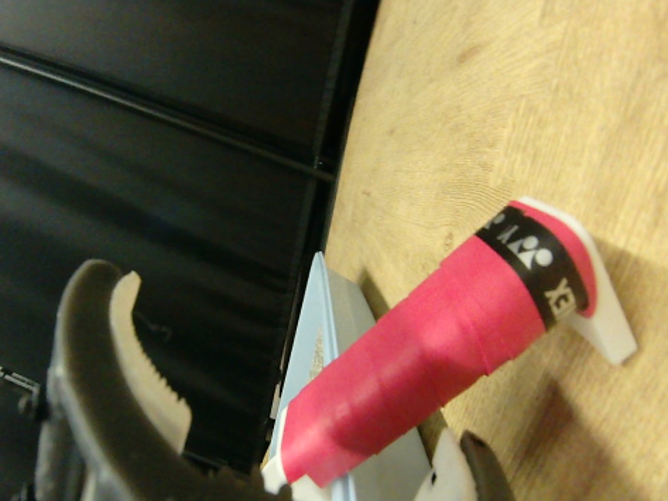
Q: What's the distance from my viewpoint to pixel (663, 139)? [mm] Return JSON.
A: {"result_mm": 102}
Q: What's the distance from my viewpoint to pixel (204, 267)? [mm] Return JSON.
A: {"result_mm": 625}
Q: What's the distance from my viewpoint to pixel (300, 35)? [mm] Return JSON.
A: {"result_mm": 560}
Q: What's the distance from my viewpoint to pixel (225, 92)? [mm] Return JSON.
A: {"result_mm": 560}
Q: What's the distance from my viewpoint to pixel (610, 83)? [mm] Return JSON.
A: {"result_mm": 122}
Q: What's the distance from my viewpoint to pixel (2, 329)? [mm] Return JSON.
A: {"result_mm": 600}
